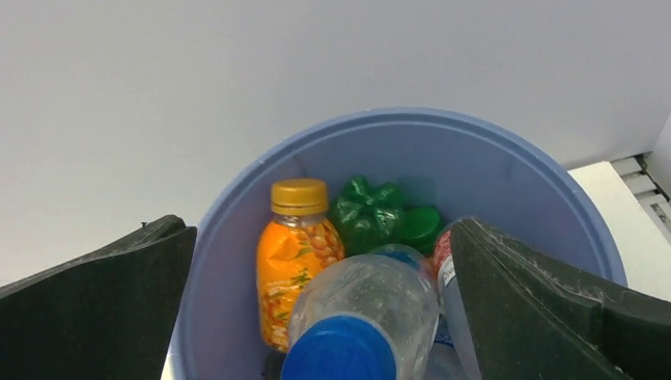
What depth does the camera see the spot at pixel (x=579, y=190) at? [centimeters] 25.4 centimeters.
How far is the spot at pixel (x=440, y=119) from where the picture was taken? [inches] 12.2 inches.
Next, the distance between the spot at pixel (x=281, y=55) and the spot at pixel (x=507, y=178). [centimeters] 20.6 centimeters.
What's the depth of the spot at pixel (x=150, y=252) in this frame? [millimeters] 116 millimeters.
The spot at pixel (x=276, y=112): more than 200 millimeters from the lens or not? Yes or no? Yes.
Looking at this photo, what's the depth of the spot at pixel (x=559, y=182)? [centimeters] 26.1 centimeters.
